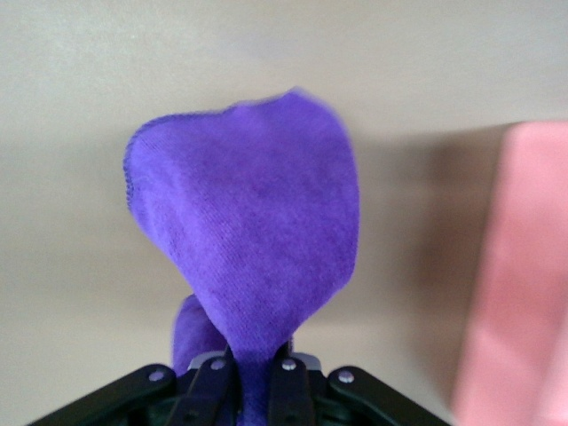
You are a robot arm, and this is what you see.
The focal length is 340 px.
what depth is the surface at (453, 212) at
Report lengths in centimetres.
27.6 cm
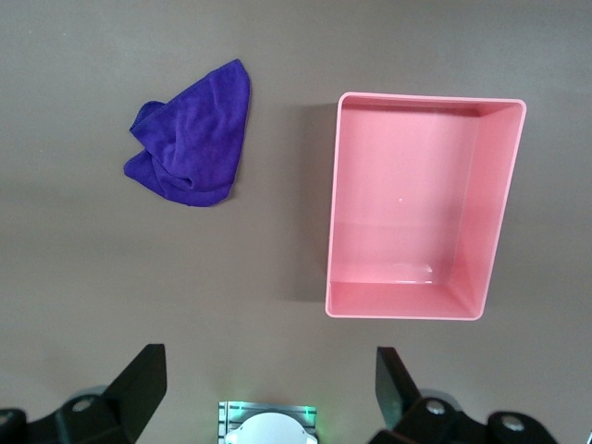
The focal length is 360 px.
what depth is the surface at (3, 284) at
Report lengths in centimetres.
63.0 cm
